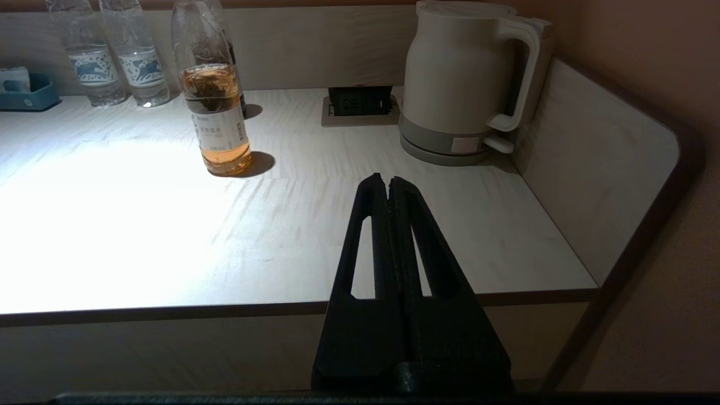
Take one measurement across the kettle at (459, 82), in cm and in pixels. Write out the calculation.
Physical size ≈ 16.8 cm
Endpoints: (405, 72), (538, 97)
Apparent size = √((538 - 405)² + (97 - 72)²) = 135 px
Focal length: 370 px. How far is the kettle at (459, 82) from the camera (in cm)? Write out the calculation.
Distance = focal length · physical size / apparent size = 370 · 16.8 / 135 = 46.0 cm
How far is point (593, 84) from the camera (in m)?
0.333
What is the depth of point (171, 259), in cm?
36.8
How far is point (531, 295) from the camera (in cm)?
33.3
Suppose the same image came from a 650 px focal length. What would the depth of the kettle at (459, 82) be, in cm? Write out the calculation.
Distance = focal length · physical size / apparent size = 650 · 16.8 / 135 = 80.9 cm
